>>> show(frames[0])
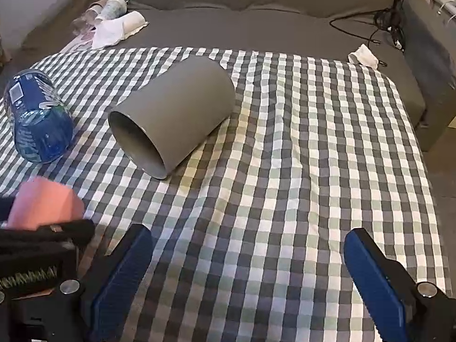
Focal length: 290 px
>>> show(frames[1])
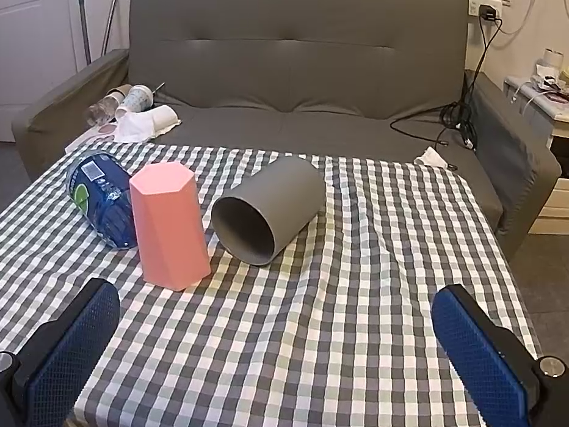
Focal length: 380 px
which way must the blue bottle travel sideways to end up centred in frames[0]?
right
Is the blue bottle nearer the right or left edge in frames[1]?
left
